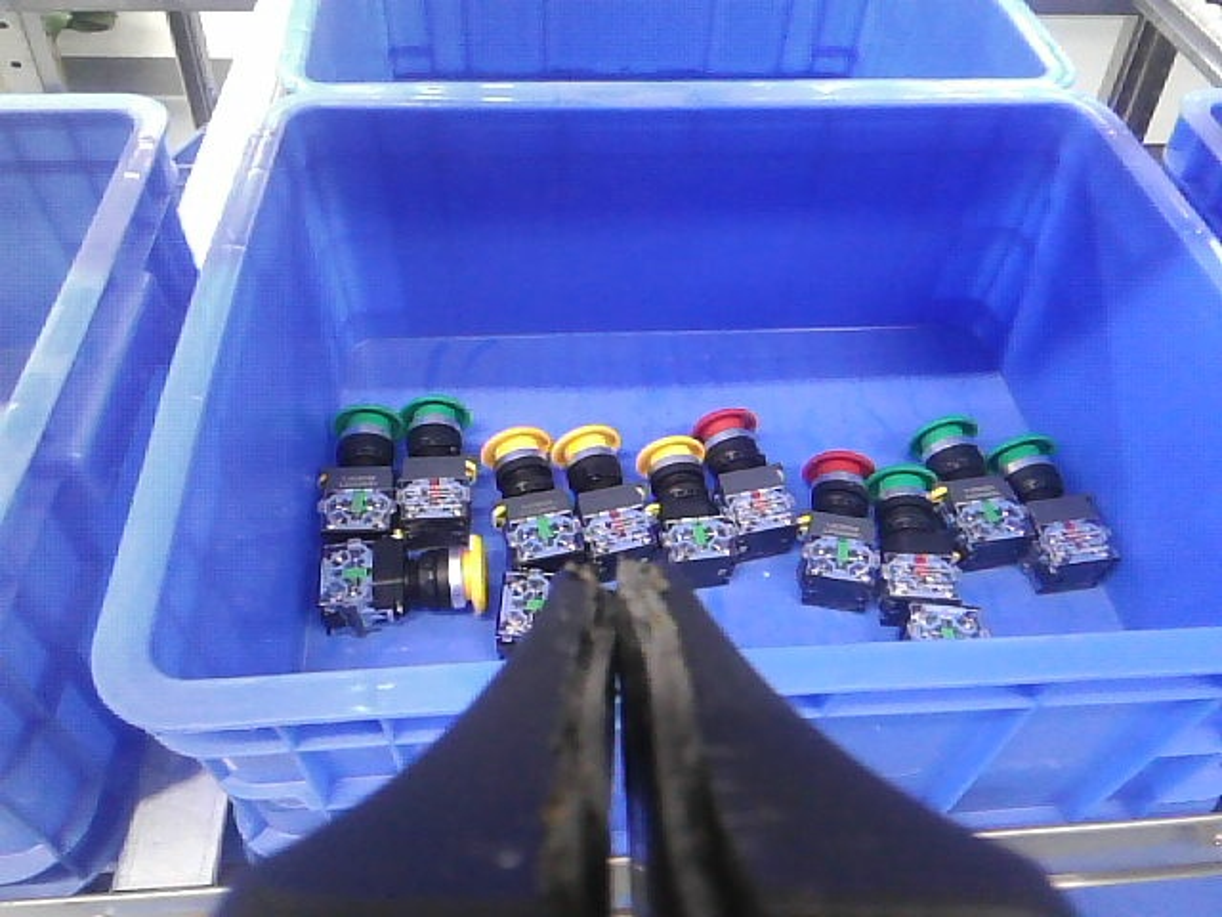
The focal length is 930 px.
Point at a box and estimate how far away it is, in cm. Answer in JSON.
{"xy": [340, 39], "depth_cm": 58.3}
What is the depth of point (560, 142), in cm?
48.1
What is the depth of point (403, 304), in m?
0.55
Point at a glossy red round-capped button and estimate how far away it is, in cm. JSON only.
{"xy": [837, 459], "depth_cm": 48.9}
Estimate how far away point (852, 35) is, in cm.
78.3
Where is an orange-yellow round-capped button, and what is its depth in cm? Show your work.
Location: (596, 434)
Opposite edges: (552, 454), (617, 431)
Size in the image = √((617 - 552)² + (454 - 431)²) = 69 px
Real size ≈ 3.6 cm
Depth = focal length × real size / size in the image = 930 × 3.6 / 69 = 48.5 cm
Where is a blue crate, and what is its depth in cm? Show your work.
Location: (96, 258)
Opposite edges: (97, 98), (97, 872)
Size in the image = 872 - 98 = 774 px
Real size ≈ 34.2 cm
Depth = focal length × real size / size in the image = 930 × 34.2 / 774 = 41.1 cm
